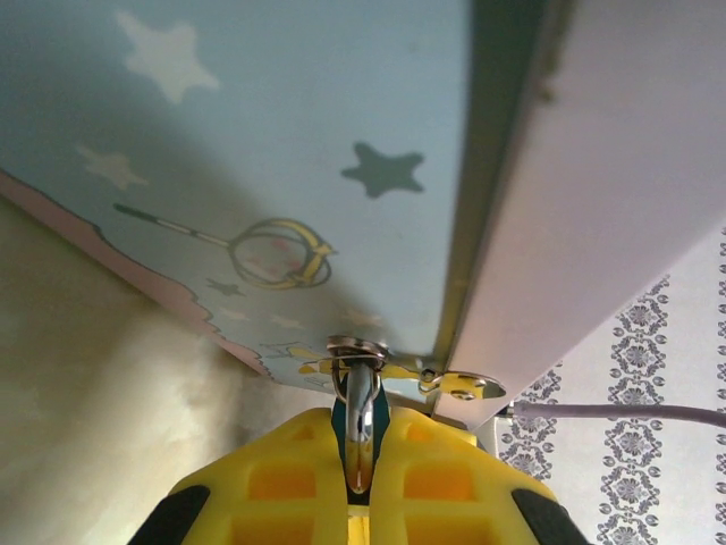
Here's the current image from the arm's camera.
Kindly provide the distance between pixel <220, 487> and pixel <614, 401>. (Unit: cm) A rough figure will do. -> Approximately 69 cm.
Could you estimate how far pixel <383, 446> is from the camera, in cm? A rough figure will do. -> Approximately 8 cm.
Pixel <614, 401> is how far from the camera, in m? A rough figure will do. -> Approximately 0.62 m.
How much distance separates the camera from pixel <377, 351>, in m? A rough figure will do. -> Approximately 0.08 m.
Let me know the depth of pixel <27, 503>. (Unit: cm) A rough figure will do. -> Approximately 7 cm.
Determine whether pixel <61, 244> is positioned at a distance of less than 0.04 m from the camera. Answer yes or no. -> No.
